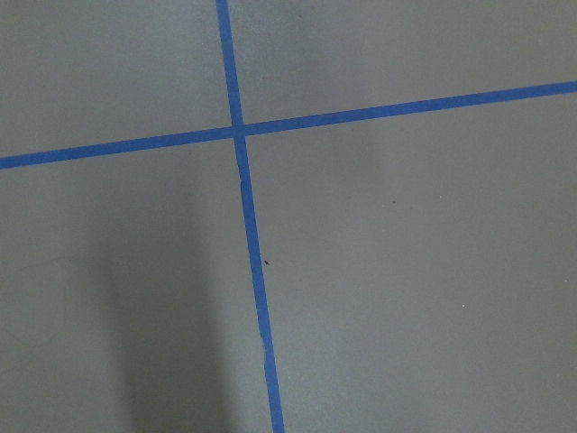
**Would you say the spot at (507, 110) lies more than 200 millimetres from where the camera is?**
Yep

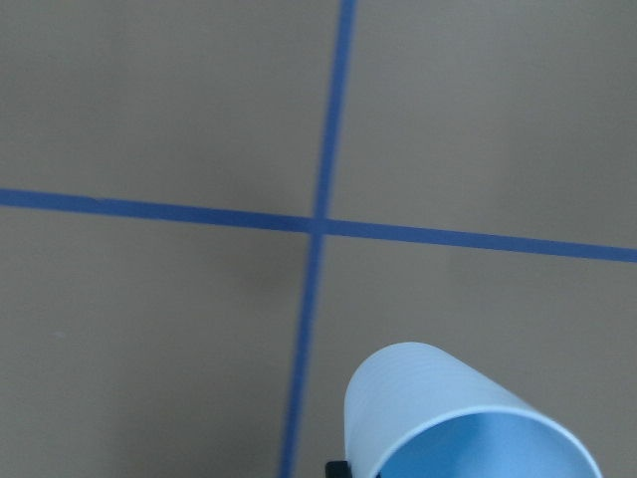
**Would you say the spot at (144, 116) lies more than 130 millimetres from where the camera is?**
Yep

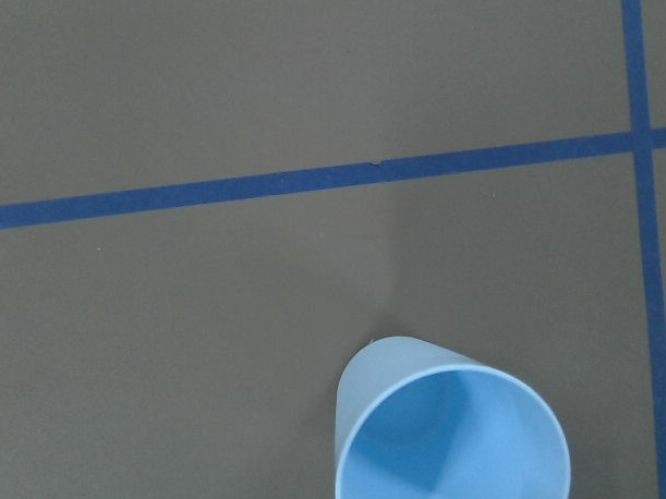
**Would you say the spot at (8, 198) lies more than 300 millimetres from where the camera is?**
Nope

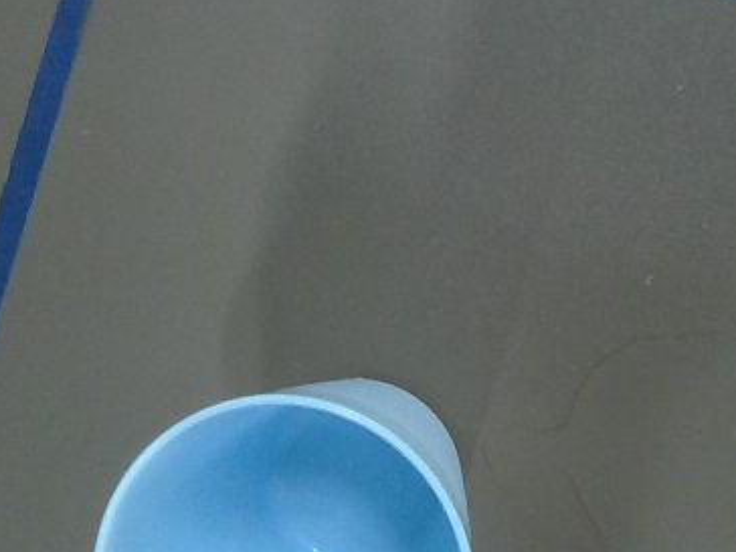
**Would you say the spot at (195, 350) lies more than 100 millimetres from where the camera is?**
Yep

